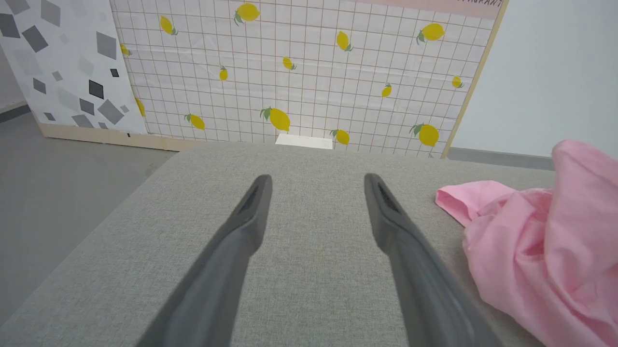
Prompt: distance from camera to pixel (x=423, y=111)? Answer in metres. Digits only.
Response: 0.824

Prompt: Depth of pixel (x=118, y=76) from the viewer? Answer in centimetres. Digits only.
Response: 83.6

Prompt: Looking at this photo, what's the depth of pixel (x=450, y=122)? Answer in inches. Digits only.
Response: 32.9

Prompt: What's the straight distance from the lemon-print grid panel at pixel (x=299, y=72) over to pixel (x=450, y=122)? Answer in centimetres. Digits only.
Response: 55.7

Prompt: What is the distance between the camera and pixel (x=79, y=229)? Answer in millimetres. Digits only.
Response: 656

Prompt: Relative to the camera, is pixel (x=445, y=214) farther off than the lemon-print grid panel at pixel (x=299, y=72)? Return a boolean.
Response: False

